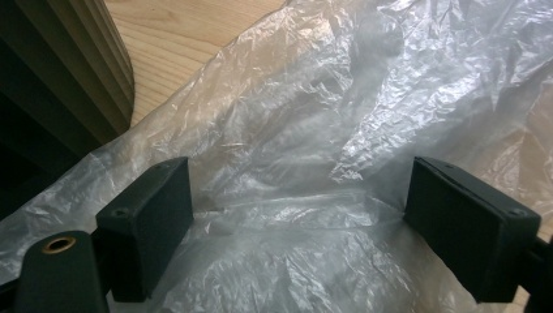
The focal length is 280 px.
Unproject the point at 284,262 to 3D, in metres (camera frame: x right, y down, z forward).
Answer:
(0.003, 0.034, 0.090)

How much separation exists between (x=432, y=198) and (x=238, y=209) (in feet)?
0.204

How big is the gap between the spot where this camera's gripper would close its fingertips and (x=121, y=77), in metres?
0.083

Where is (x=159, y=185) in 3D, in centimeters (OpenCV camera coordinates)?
(-2.8, 0.7, 6.8)

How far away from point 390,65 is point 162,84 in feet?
0.326

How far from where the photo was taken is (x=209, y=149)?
10.4 centimetres

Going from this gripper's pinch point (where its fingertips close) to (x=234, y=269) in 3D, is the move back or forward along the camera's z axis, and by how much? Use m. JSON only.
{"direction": "back", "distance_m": 0.023}

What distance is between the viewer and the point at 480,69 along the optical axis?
3.86 inches

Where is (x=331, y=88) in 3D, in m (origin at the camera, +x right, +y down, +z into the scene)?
(0.020, -0.024, 0.099)

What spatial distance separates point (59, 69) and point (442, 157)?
0.123 metres

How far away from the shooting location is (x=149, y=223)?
63mm

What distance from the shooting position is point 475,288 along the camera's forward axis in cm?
6.5

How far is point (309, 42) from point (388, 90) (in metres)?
0.032

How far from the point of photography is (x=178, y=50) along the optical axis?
14.4 centimetres

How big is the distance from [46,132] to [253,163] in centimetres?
6.3

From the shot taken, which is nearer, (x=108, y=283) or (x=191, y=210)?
(x=108, y=283)

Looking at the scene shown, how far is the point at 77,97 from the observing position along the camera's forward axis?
90 mm

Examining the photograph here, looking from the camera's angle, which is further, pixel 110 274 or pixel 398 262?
pixel 398 262

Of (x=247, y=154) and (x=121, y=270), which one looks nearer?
(x=121, y=270)

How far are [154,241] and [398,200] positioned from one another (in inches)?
2.99

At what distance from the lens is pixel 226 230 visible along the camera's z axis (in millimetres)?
99

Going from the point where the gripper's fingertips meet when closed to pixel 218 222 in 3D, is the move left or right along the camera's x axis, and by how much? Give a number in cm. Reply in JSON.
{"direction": "left", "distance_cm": 2.8}

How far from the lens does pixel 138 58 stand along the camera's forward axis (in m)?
0.142

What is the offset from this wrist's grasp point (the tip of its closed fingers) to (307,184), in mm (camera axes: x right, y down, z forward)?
(2, 4, -11)

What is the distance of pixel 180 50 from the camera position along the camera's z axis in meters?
0.144
